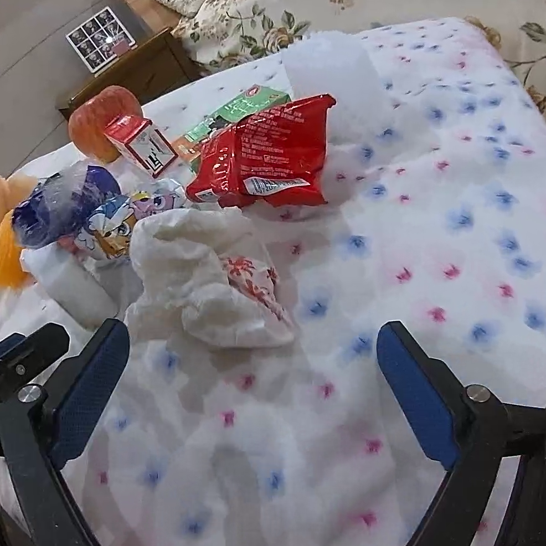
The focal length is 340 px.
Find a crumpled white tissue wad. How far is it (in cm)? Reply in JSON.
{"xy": [200, 287], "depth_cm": 13.0}
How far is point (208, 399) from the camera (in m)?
0.134
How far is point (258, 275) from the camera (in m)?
0.141
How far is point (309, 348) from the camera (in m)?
0.131
